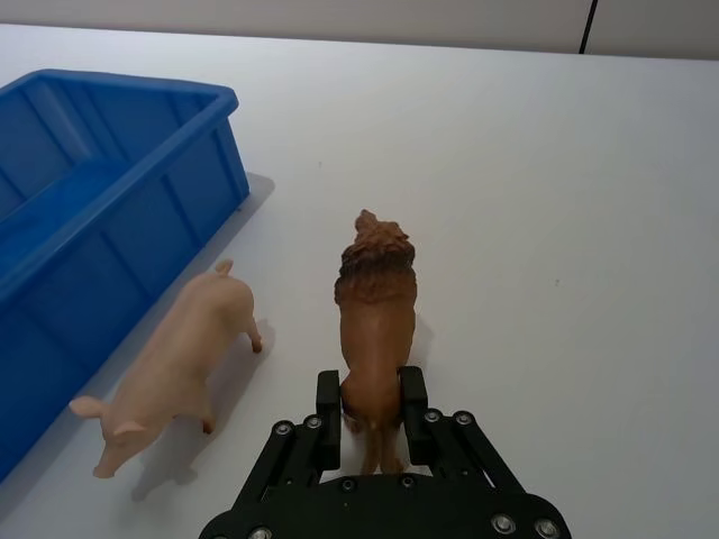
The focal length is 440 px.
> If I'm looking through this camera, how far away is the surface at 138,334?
Looking through the camera, the surface at 138,334 is about 24.1 centimeters away.
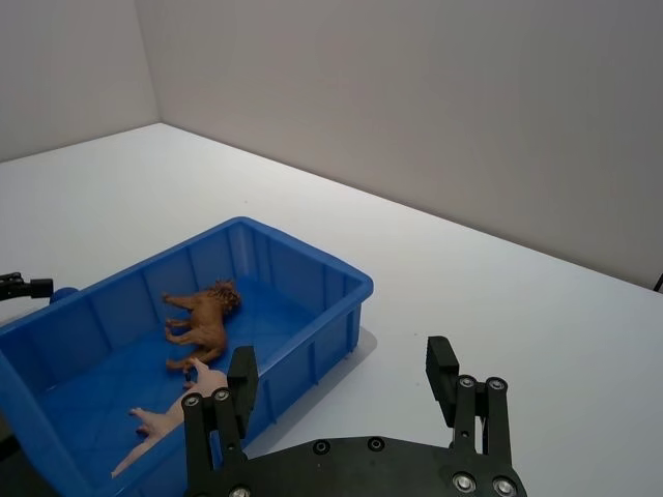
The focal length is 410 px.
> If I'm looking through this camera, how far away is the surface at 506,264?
Looking through the camera, the surface at 506,264 is about 48.0 centimeters away.
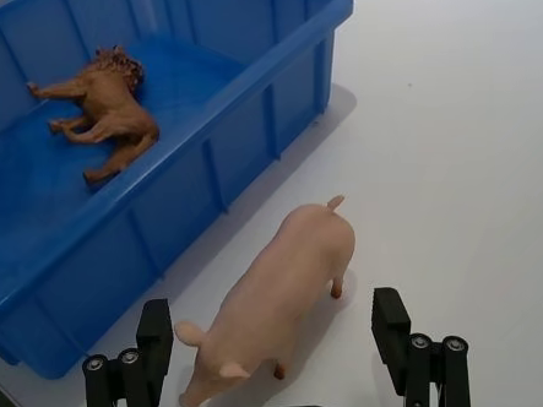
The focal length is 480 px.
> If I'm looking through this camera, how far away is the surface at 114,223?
Looking through the camera, the surface at 114,223 is about 17.6 centimeters away.
